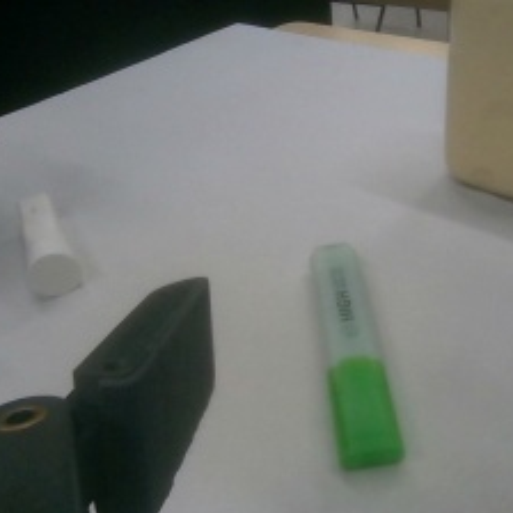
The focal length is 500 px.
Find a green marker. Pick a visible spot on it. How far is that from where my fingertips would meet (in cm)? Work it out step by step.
Where the fingertips would meet: at (365, 313), depth ≈ 11.2 cm
Green marker: at (365, 422), depth ≈ 18.3 cm
Forward = object depth − fingertip depth = 18.3 − 11.2 = 7.1 cm
Right of the fingertips ≈ 0.6 cm
Down from the fingertips ≈ 4.6 cm
Distance = √(forward² + right² + down²) = √(7.1² + 0.6² + 4.6²) = 8.5 cm
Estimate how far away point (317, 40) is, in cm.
55.9
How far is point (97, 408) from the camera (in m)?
0.07
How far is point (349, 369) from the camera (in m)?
0.20
